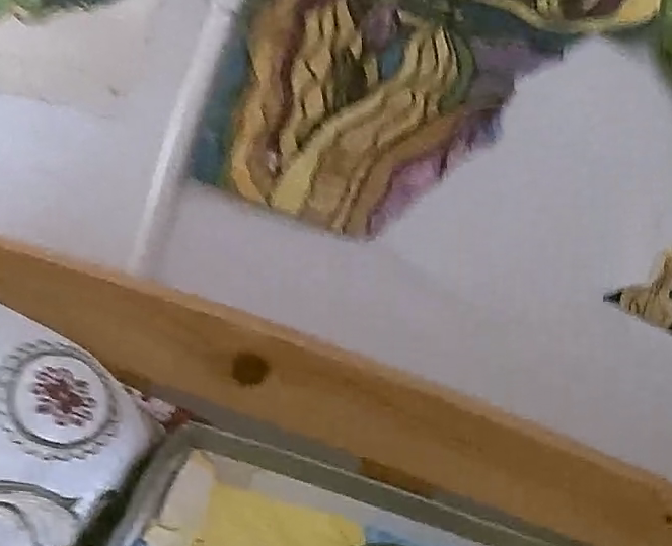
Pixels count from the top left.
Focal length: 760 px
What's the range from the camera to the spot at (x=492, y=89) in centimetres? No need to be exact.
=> Around 48 cm.
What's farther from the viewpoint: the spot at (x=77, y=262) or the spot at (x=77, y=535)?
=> The spot at (x=77, y=262).
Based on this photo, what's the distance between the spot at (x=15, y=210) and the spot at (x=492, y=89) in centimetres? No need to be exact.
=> Around 33 cm.
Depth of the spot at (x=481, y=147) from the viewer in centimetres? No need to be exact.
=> Around 48 cm.
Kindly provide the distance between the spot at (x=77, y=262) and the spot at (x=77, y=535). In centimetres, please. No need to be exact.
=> Around 18 cm.
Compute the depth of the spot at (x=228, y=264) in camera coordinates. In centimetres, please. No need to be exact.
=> Around 49 cm.
